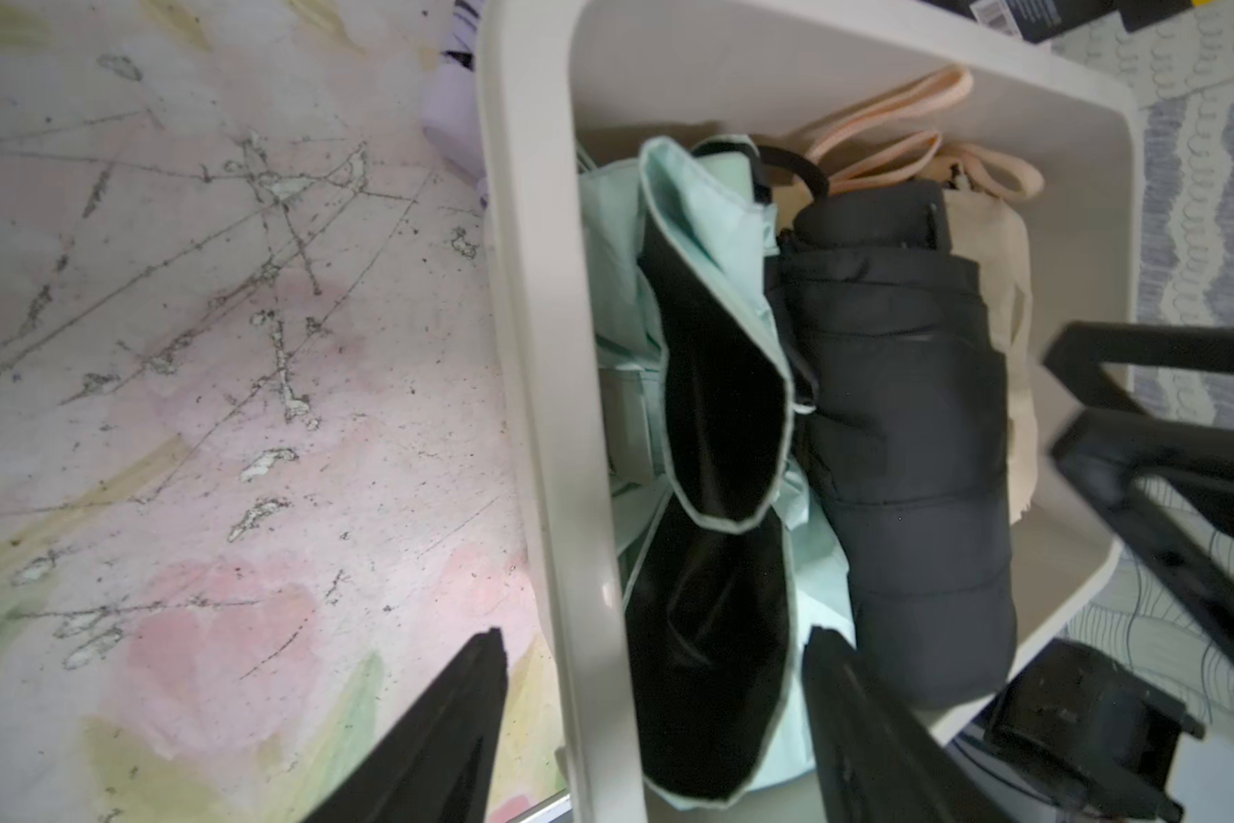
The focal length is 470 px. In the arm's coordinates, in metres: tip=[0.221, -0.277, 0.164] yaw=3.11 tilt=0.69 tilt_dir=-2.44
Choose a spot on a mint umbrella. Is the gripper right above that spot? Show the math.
Mint umbrella: at (727, 224)
Spot straight below the gripper: (492, 499)
Gap right in the image ~ 0.012 m
Gap up in the image ~ 0.080 m
Image right, in the arm's axes = (cos(yaw), sin(yaw)) = (cos(3.11), sin(3.11)) = (-1.000, 0.032)
Image up, in the arm's axes = (-sin(yaw), cos(yaw)) = (-0.032, -1.000)
Move = gap right * image right + gap up * image up = 0.012 * (-1.000, 0.032) + 0.080 * (-0.032, -1.000) = (-0.015, -0.080) m
Target = tip + move = (0.221, -0.277) + (-0.015, -0.080) = (0.206, -0.357) m
Distance to move = sqrt((-0.015)**2 + (-0.080)**2) = 0.081 m
Lined up (within 0.02 m)? 0.081 >= 0.02, so no
